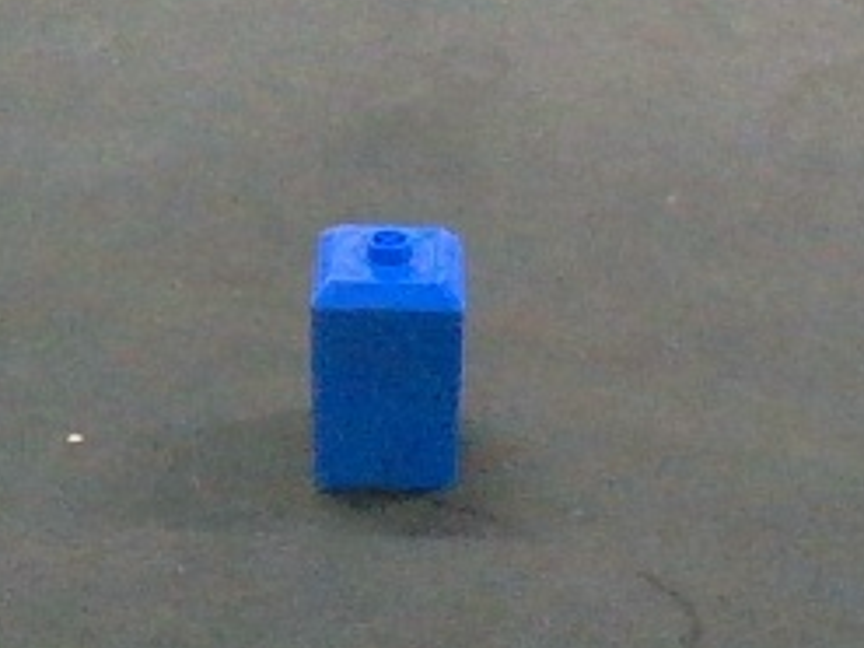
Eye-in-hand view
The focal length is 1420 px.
the blue crate at (386, 281) estimated length (mm): 83
the blue crate at (386, 281) grasp width (mm): 45
distance from camera to the blue crate at (386, 281) (mm): 422
